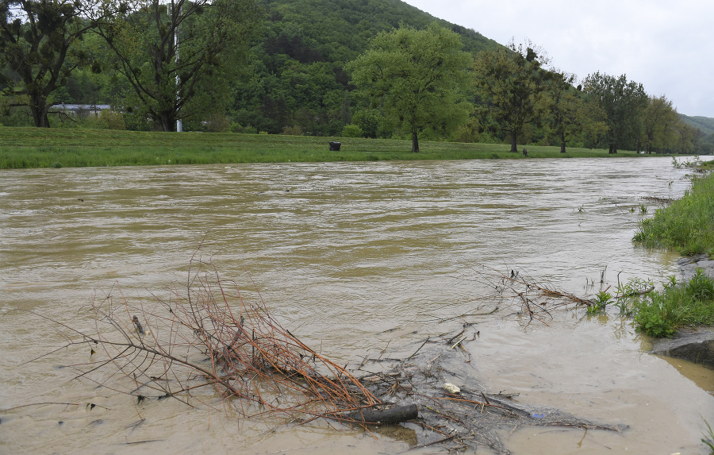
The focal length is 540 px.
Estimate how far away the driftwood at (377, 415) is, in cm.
273.8
